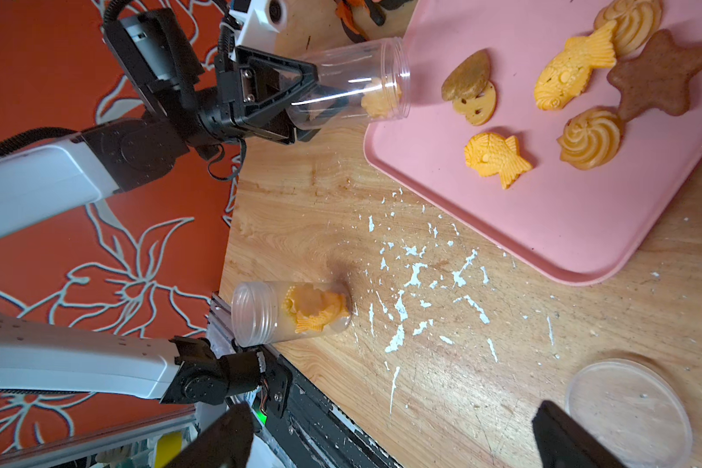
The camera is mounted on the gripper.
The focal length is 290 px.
**Question:** Current distance from fingertips to the tan round cookie at x=465, y=82? No need to be exact. Answer in a sentence.
**Answer:** Right now, the tan round cookie at x=465, y=82 is 28 cm from the gripper tips.

**Question:** In which direction and by how much should the end effector translate sideways to align with the pink tray at x=572, y=220? No need to be exact. Answer in a sentence.
**Answer:** In the left-right direction, the pink tray at x=572, y=220 is displaced from the claw by 14 cm right.

**Question:** How far does the jar at x=279, y=310 lie from the point of view of this shot? No need to be exact. Answer in a sentence.
**Answer:** The jar at x=279, y=310 lies at roughly 31 cm from the camera.

**Question:** Looking at this frame, should the TCP go left to align with the brown star at x=651, y=78?
**Answer:** no

**Question:** Am I to the right of the jar at x=279, y=310, meaning I should slide left?
**Answer:** yes

**Question:** camera to the brown star at x=651, y=78 distance pls
No need to be exact. Answer in a sentence.
**Answer:** The depth of the brown star at x=651, y=78 is 19 cm.

**Question:** Distance from the jaw tips to the pink tray at x=572, y=220 along the approach axis? No need to be exact. Answer in a sentence.
**Answer:** To be level with the pink tray at x=572, y=220, the gripper must still advance 15 cm.

